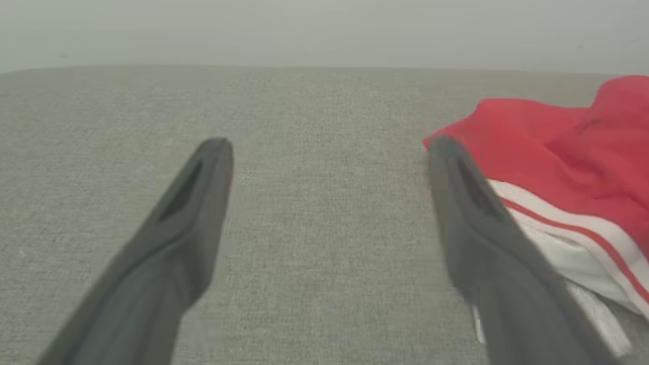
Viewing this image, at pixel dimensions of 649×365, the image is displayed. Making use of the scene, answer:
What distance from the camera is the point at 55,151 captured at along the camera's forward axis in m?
0.34

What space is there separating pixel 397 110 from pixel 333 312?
192 mm

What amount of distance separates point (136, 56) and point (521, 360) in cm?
66.0

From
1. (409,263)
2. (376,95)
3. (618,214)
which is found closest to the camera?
(618,214)

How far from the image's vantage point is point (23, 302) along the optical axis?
24.4cm

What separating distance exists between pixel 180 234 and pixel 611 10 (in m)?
0.67

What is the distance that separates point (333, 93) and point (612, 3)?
41.6cm

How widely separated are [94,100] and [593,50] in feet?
1.94

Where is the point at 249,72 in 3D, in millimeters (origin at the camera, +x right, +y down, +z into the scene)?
(-69, -102, 451)

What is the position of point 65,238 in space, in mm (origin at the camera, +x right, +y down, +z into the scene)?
(-139, 29, 276)

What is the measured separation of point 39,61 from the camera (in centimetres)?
64.6

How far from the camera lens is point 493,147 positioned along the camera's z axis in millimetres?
263

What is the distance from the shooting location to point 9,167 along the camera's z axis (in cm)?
33.0

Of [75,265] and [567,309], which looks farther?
[75,265]

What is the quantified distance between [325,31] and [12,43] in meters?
0.41

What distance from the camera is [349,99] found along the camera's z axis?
40.0cm

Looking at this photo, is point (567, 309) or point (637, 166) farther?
point (637, 166)

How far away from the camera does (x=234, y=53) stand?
629mm

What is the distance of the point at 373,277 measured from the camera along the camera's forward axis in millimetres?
252

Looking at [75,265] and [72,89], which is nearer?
[75,265]

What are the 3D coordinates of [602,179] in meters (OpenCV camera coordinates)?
(0.128, -0.001, 0.223)

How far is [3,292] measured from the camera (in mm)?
249

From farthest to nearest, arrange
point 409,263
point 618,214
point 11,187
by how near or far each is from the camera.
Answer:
point 11,187 > point 409,263 > point 618,214
